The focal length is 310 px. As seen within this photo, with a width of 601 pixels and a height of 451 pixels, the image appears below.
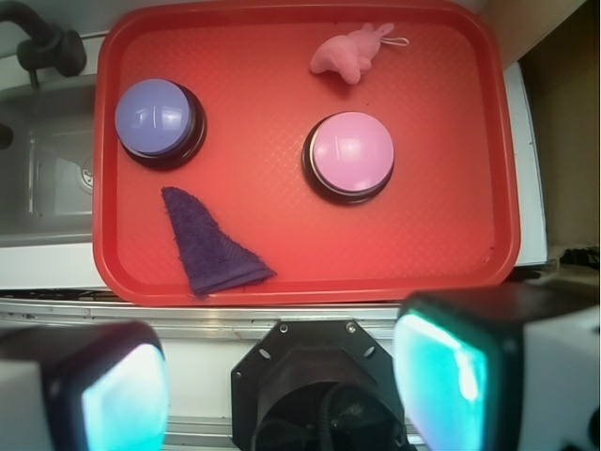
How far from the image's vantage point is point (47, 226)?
306mm

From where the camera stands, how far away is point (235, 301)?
280 mm

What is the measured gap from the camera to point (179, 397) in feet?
0.94

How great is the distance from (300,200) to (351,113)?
0.09 meters

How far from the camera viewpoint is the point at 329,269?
28.7cm

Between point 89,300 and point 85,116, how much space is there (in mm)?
191

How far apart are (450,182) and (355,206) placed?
0.318ft

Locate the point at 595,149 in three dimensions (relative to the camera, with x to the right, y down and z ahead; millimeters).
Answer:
(283, -73, 249)

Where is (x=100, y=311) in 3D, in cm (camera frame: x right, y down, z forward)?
(-17.9, 7.8, 29.0)

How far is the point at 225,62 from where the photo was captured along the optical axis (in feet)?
0.99

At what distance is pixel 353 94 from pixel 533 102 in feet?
0.66

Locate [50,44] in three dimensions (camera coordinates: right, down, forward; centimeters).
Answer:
(-23.4, -18.4, 27.9)

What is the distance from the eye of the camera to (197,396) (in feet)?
0.94

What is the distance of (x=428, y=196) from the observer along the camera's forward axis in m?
0.29

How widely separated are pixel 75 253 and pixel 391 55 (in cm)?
37.5

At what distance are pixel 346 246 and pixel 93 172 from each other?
0.25 metres

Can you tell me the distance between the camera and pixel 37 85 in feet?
1.03

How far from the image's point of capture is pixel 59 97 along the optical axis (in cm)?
31.4
